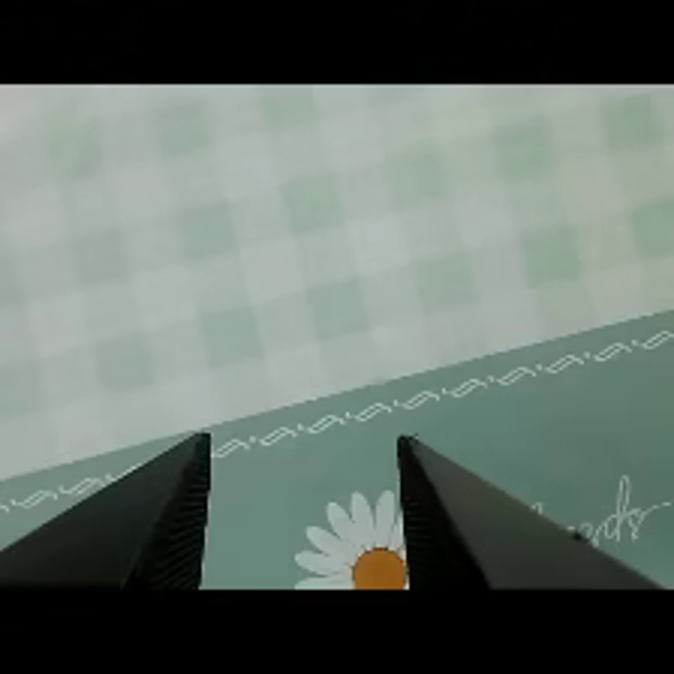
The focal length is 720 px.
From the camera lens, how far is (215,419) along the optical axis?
50.9cm

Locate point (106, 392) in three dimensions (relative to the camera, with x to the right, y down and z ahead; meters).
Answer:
(-0.147, 0.031, 0.512)

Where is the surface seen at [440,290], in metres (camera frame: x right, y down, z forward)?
(0.090, -0.041, 0.514)

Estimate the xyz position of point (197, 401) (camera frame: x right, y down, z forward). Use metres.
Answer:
(-0.082, 0.038, 0.510)

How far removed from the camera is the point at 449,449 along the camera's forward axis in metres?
0.51

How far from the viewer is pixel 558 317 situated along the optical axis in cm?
51.3

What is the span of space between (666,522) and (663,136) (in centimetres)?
27.3

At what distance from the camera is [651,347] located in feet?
1.68

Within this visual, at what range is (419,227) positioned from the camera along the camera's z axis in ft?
1.69

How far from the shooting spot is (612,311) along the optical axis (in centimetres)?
51.3

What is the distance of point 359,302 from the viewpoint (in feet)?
1.69

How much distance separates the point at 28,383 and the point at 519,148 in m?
0.39

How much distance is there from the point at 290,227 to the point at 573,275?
20.4cm

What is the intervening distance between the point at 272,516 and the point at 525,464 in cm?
18.0

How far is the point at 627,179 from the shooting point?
0.52m

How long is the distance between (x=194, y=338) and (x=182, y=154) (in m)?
0.13

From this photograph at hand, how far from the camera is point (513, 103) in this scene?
518 mm

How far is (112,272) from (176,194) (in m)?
0.07
